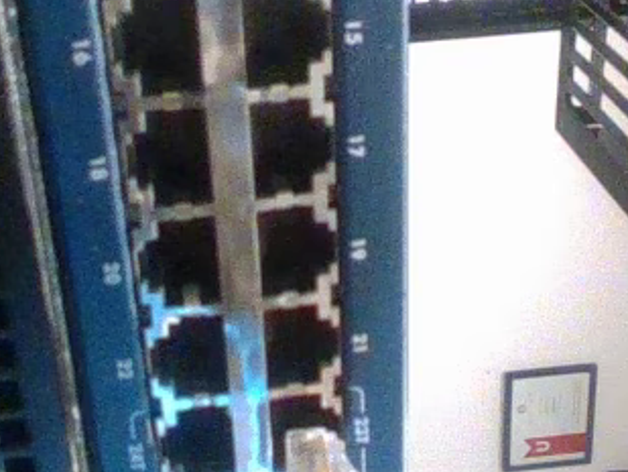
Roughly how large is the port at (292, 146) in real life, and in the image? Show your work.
Actual span ≈ 1.1 cm
Edge pixels: (289, 102), (296, 192)
Span in the image = √((296 - 289)² + (192 - 102)²) = 90 px
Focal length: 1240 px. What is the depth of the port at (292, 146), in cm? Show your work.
Distance = focal length · actual span / span in the image = 1240 · 1.1 / 90 = 15.2 cm
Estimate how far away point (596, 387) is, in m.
4.73
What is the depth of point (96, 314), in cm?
15.2
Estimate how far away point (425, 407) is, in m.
4.63
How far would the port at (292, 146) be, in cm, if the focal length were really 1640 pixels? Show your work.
Distance = focal length · actual span / span in the image = 1640 · 1.1 / 90 = 20.0 cm
